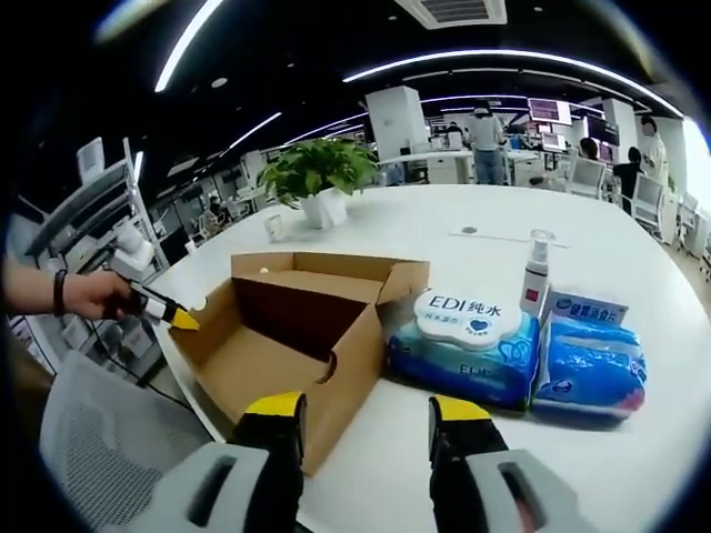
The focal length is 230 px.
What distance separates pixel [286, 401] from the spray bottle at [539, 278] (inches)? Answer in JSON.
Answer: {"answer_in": 10.0}
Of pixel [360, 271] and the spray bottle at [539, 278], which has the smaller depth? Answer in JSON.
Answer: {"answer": "spray bottle at [539, 278]"}
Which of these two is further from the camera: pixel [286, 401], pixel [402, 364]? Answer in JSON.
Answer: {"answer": "pixel [402, 364]"}
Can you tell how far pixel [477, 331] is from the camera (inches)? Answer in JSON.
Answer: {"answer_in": 7.1}
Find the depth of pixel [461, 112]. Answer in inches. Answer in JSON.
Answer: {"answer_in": 179.3}
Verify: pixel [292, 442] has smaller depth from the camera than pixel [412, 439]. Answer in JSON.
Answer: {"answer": true}
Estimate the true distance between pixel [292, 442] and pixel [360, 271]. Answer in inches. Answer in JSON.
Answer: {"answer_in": 13.3}
